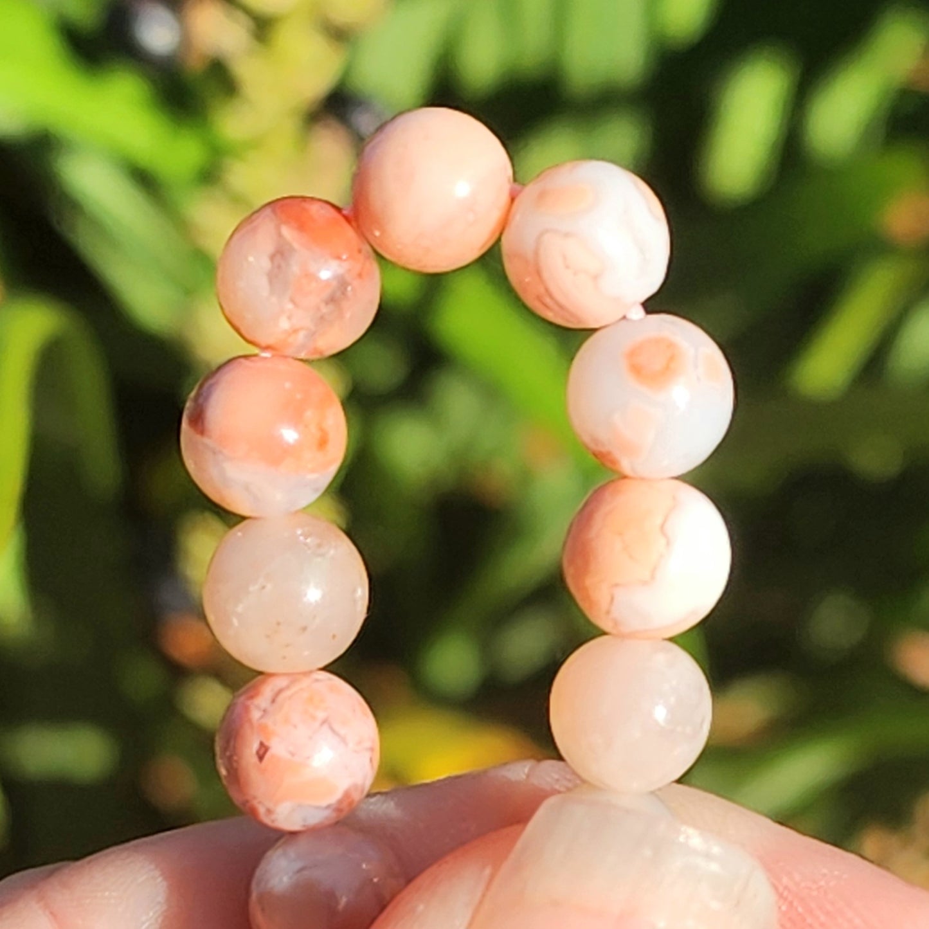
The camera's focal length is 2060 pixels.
<question>In this picture, how far from the camera is the stretchy bracelet seen at (303, 448) (metres)? Roughly is fine.</question>
<answer>0.10 m</answer>
